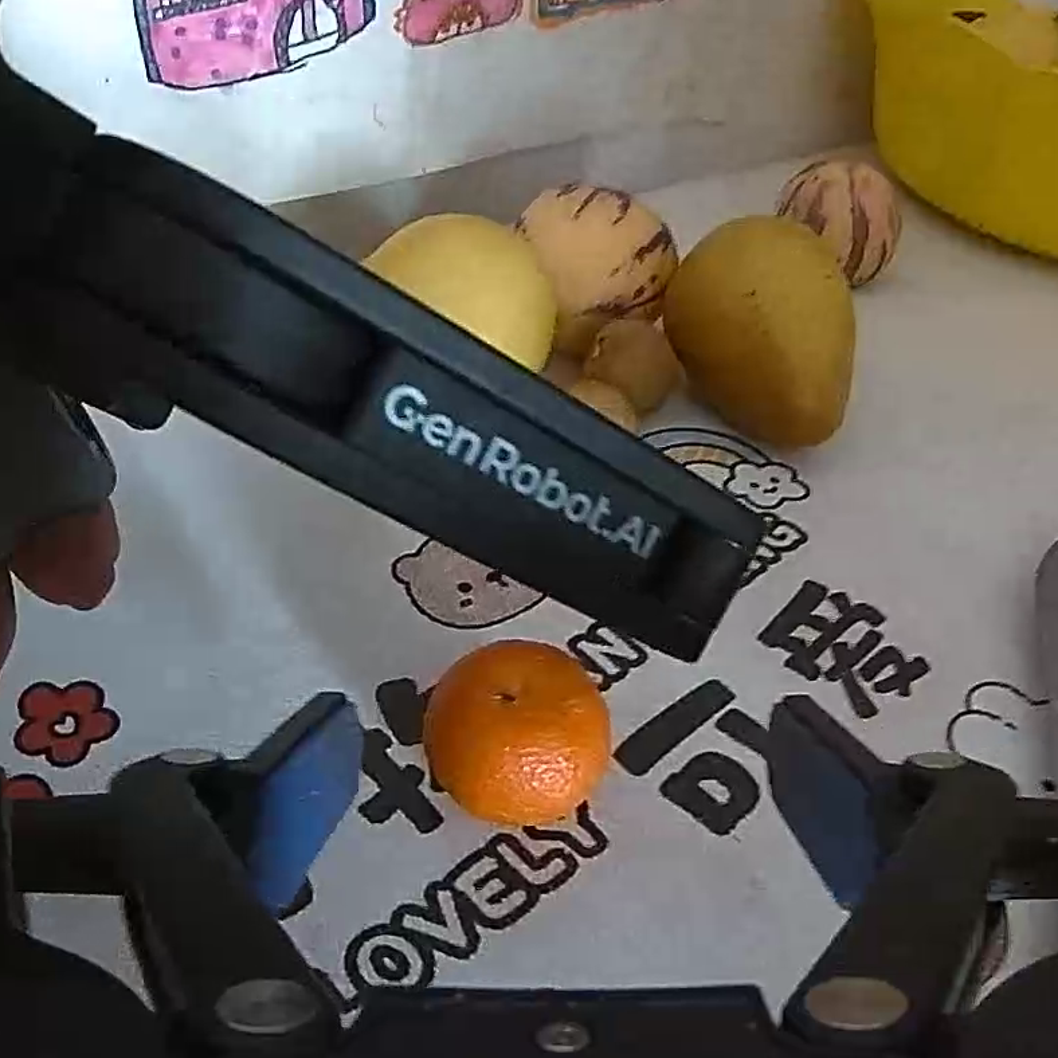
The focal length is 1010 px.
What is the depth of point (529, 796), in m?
0.165
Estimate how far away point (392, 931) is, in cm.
15.6
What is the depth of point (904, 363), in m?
0.327
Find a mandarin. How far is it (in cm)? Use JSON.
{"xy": [516, 731], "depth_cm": 16.5}
